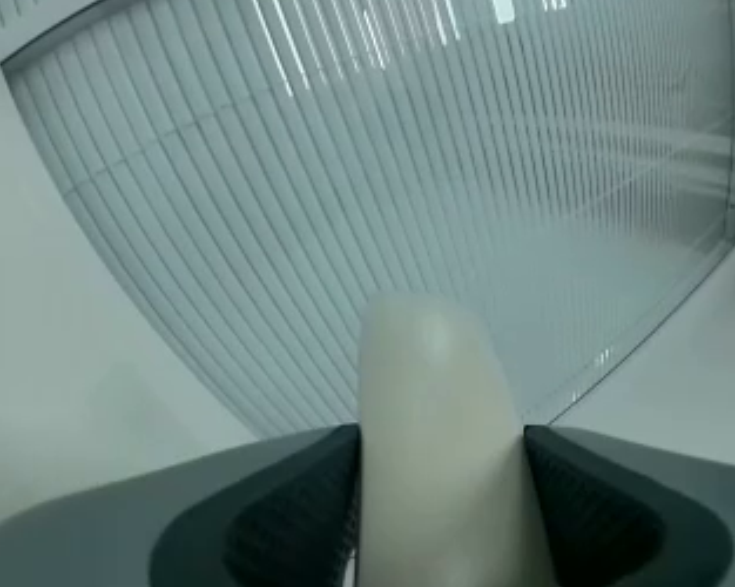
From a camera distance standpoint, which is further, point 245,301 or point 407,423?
point 245,301

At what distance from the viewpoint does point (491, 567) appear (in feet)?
0.245

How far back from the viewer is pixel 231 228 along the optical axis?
1.435 feet

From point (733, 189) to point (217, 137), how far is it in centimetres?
151.0

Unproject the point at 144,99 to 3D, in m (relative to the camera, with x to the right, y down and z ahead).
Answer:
(-0.259, -0.204, 0.345)

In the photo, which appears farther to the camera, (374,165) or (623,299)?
(623,299)

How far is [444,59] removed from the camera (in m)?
0.407

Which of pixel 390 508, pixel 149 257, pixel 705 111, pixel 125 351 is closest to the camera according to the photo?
pixel 390 508

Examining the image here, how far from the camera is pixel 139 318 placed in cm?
42.0

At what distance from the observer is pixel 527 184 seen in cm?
53.0

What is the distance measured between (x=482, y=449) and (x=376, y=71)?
442 mm

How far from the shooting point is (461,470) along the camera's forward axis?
91 millimetres

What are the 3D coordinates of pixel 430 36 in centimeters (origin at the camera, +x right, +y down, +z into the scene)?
(7.0, -33.7, 38.7)

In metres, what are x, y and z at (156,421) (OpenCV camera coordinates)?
(-0.228, 0.138, 0.363)

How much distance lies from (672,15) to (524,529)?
97.6 centimetres

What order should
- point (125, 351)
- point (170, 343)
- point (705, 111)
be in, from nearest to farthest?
1. point (125, 351)
2. point (170, 343)
3. point (705, 111)

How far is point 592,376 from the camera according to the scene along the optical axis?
863 mm

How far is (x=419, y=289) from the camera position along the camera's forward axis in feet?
1.824

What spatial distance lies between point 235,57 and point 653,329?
124.1 centimetres

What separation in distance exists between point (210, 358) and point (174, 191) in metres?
0.231

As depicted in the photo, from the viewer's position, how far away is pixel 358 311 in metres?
0.540

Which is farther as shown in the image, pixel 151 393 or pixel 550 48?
pixel 550 48

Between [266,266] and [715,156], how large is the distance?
1217 mm
